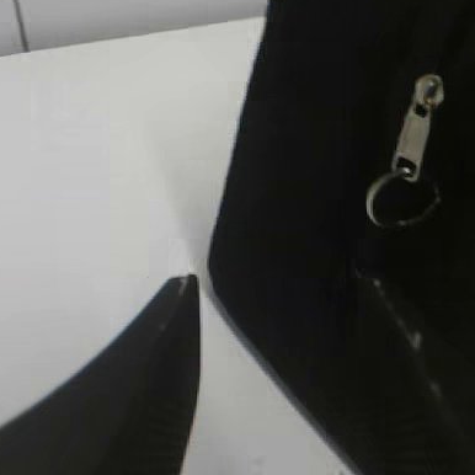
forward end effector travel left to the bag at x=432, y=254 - 5.7 cm
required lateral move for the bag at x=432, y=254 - Right
